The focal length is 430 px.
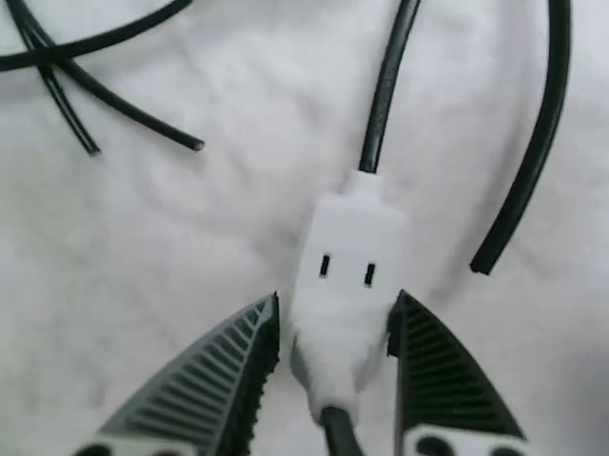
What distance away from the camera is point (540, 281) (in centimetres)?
12.9

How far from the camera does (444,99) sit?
122 millimetres

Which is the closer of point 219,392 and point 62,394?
point 219,392

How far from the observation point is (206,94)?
0.128 meters

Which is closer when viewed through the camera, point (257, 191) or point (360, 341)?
point (360, 341)

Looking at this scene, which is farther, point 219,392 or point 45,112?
point 45,112

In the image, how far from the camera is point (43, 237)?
0.141 meters

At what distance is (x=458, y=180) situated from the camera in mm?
125

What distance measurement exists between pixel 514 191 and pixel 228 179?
0.080 meters

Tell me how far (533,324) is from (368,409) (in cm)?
5.8

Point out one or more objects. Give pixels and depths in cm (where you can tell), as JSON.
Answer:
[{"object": "white two-slot socket", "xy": [347, 238], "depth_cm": 11.1}, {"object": "white worktop", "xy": [143, 286], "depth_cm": 14.1}, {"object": "loose cable", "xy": [533, 142]}]

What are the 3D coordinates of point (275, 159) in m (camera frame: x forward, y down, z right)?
(0.129, -0.021, -0.009)

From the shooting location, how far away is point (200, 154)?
0.131 m

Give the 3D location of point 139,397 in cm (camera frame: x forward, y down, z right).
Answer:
(8.4, 3.3, -3.2)

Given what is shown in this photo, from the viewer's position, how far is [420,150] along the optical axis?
0.410 ft

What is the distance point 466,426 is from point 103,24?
0.458ft

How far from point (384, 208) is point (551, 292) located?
61 mm

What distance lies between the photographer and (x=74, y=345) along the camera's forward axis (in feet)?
0.484
